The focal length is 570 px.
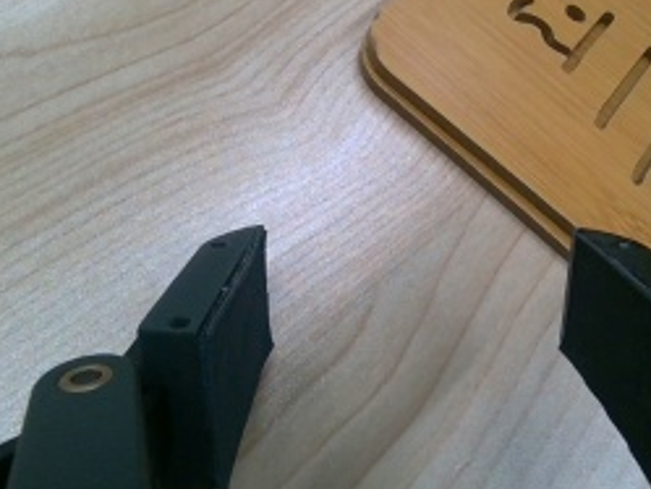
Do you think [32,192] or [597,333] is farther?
[32,192]

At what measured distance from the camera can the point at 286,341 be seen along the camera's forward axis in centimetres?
11.3

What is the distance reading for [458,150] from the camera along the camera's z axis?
0.426ft

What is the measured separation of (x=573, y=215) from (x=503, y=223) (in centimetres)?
1.6

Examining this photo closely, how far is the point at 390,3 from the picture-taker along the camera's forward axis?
13.6 centimetres

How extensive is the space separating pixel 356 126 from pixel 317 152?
1.2 centimetres

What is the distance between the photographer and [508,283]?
124 millimetres

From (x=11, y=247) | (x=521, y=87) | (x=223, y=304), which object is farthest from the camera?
(x=521, y=87)

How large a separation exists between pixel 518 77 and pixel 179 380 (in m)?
0.109

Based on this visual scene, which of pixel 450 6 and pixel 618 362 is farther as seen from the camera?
pixel 450 6

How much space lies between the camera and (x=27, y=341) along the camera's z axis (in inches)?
4.19

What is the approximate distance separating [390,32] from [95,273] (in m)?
0.084

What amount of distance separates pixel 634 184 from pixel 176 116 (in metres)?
0.106

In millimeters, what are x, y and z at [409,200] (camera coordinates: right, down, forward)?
(19, -10, 127)

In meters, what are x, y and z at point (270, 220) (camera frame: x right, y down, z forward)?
(-0.011, -0.005, 0.121)

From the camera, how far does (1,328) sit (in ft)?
0.350

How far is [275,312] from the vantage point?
11.5 cm

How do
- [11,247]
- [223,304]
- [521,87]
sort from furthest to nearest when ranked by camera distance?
[521,87], [11,247], [223,304]

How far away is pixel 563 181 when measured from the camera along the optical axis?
0.126 m

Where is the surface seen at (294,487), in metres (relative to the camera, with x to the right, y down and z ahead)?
(-0.005, 0.044, 0.104)

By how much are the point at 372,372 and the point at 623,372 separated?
49mm

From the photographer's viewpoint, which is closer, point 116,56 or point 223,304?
point 223,304

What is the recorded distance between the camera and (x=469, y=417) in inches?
4.44
